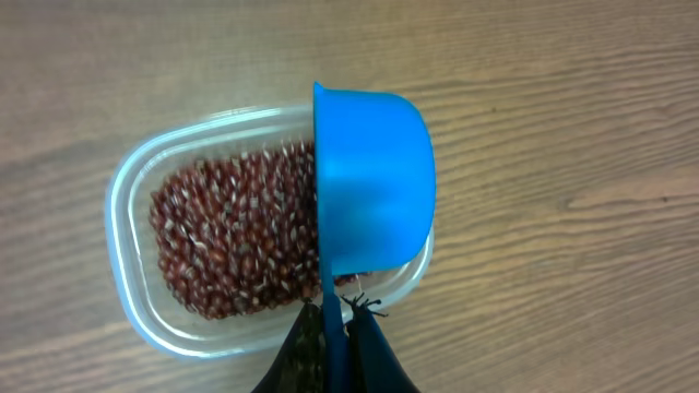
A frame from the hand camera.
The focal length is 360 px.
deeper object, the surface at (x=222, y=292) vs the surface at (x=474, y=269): the surface at (x=474, y=269)
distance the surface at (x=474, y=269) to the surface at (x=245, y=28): 0.254 meters
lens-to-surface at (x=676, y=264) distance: 0.332 meters
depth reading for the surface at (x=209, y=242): 0.190 meters
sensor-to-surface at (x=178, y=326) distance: 0.172 meters
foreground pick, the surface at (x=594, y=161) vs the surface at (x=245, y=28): the surface at (x=245, y=28)
